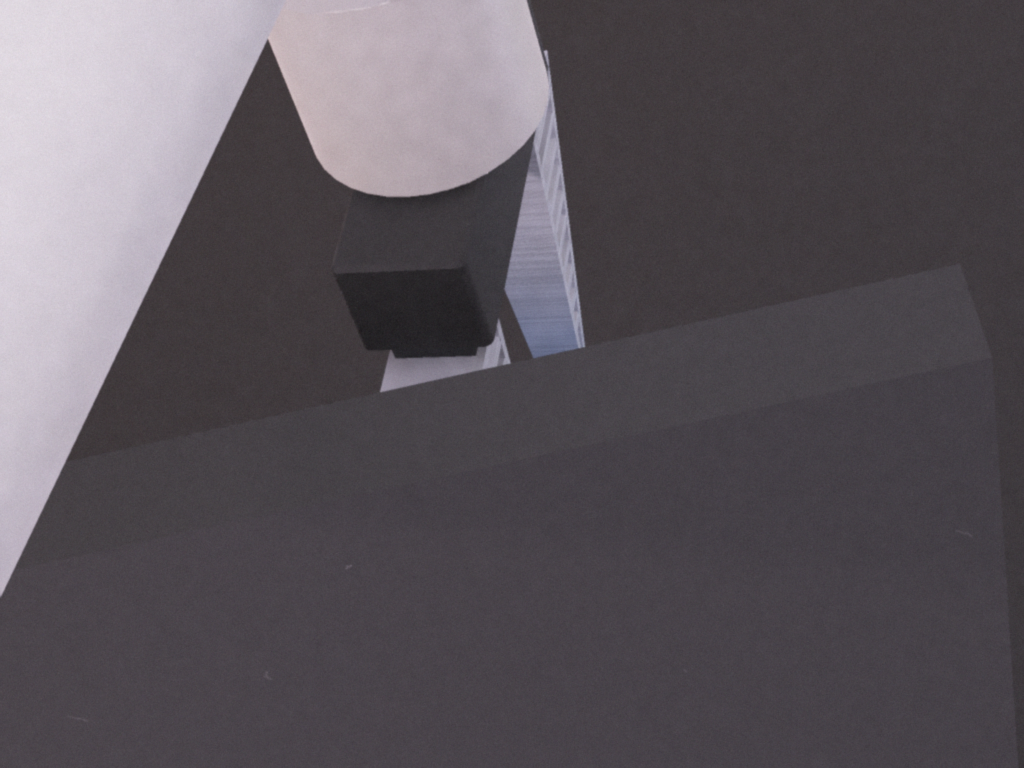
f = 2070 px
Give me the range from the camera to pixel column 129, row 42.
Answer:
11.4 inches
How much distance separates the camera from pixel column 481, row 286?
Answer:
20.0 inches
Please report the distance between the lens and pixel column 434, row 219.
Answer:
20.0 inches
If you stretched a string from pixel column 481, row 286 straight to pixel column 129, row 42, how long would it be?
Answer:
8.8 inches
